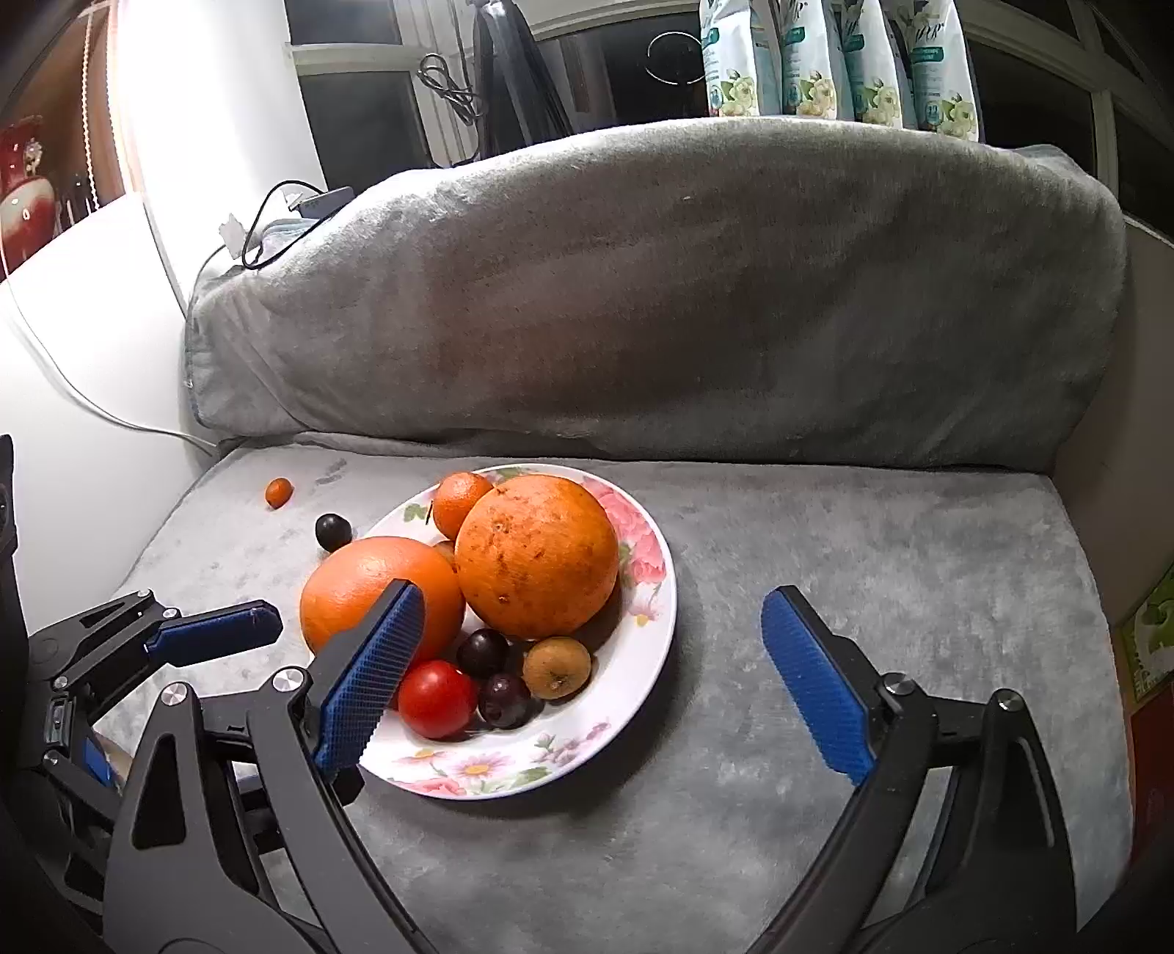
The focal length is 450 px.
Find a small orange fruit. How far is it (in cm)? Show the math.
Position in the image: (462, 488)
Opposite edges: (436, 526), (475, 473)
Size in the image = √((475 - 436)² + (526 - 473)²) = 66 px
True size ≈ 3.4 cm
Depth = focal length · true size / size in the image = 450 · 3.4 / 66 = 23.2 cm
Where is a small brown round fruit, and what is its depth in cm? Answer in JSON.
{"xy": [556, 667], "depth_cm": 16.2}
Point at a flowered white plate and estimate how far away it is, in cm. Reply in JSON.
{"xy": [629, 637], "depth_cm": 17.3}
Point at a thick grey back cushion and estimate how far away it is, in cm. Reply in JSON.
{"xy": [703, 289], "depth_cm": 20.7}
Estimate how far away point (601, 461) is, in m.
0.296
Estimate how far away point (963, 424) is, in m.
0.192
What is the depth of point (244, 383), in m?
0.399
